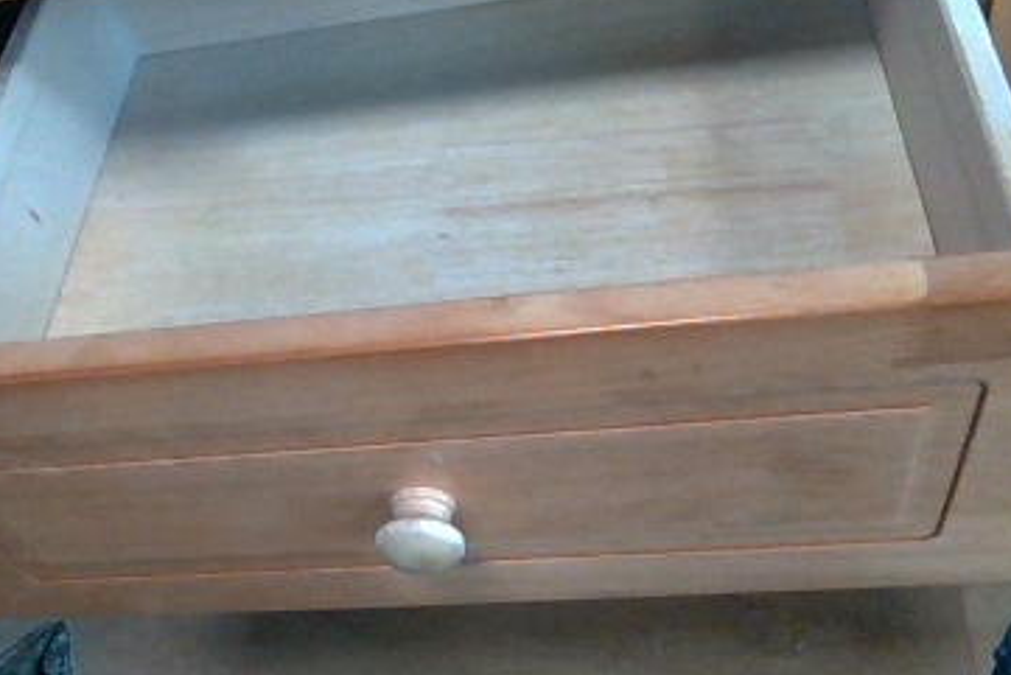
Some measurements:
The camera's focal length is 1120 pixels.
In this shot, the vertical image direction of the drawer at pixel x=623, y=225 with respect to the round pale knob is up.
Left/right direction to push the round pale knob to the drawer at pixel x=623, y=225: right.
